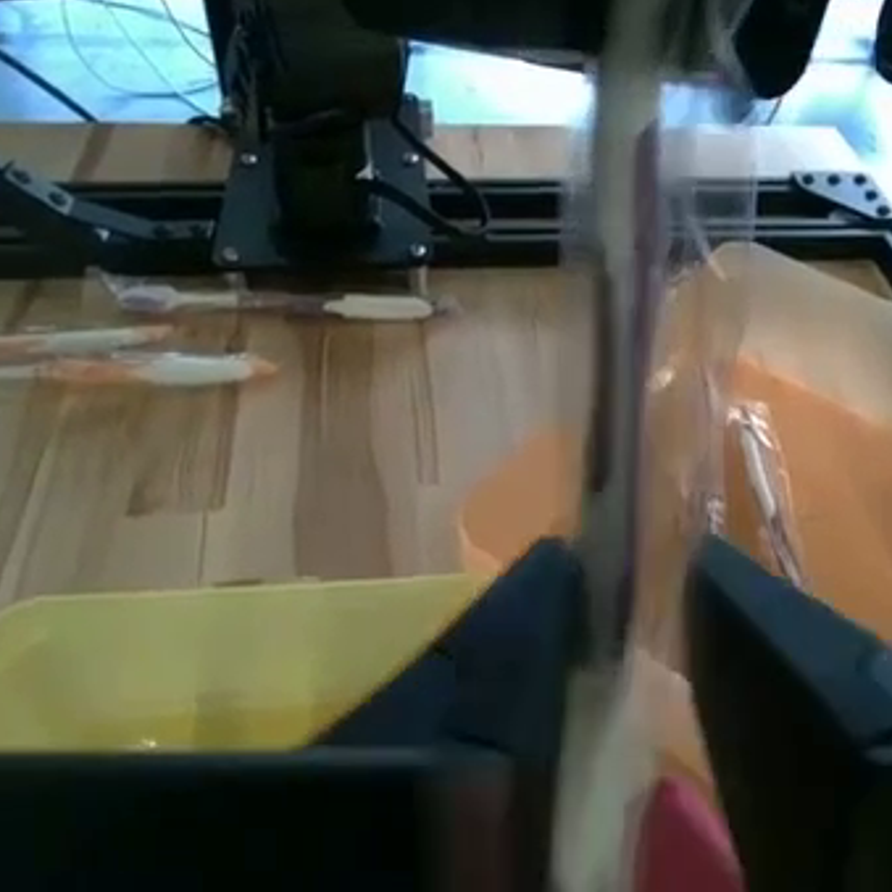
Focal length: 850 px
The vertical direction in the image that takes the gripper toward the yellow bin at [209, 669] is down.
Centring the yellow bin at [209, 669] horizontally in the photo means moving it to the right.
